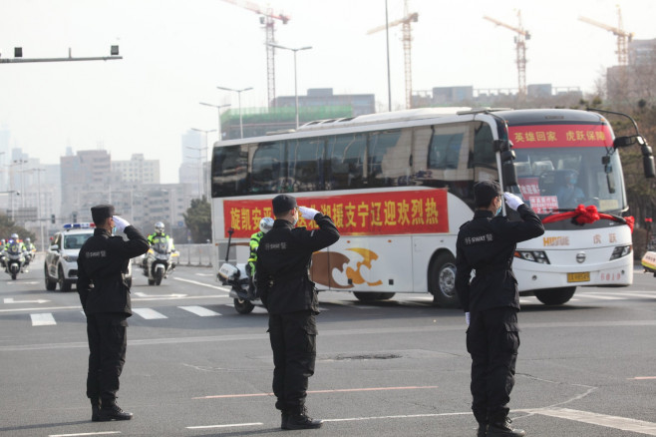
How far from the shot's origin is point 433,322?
19.1 m

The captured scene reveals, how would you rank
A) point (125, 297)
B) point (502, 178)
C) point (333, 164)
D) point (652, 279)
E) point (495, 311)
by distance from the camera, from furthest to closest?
point (652, 279) > point (333, 164) > point (502, 178) > point (125, 297) > point (495, 311)

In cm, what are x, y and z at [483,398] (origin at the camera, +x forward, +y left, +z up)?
(793, -112, -130)

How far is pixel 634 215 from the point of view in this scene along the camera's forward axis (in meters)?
51.3

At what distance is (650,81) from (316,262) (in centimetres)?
5201

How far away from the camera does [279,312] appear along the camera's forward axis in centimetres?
884

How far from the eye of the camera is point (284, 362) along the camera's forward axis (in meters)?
8.88

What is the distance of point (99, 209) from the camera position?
394 inches

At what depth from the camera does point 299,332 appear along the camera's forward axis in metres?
8.77

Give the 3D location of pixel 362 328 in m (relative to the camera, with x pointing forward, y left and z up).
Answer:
(18.53, -0.58, -1.85)

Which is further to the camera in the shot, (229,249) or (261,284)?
(229,249)

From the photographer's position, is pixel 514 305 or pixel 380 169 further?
pixel 380 169

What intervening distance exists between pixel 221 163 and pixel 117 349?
57.2 feet

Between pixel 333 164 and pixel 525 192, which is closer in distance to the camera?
pixel 525 192

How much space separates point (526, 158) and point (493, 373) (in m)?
12.7

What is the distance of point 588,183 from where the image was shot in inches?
802

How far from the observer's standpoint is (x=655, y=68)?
75.1 meters

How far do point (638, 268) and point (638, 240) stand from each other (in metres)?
3.22

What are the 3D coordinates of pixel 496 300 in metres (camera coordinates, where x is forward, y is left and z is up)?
(7.99, -1.23, -0.60)

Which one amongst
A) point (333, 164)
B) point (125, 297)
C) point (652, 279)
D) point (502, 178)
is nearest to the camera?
point (125, 297)

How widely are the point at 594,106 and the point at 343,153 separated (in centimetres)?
2403

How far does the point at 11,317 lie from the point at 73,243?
11.9 metres

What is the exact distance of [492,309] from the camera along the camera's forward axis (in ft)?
26.3
